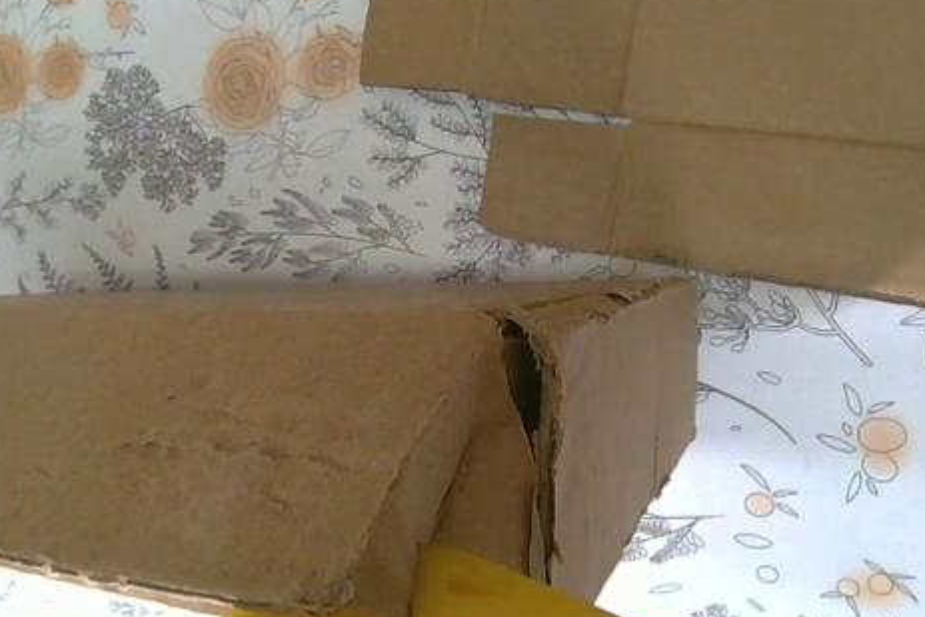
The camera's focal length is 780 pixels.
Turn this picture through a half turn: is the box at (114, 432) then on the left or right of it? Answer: right
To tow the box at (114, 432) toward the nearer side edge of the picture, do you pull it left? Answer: yes
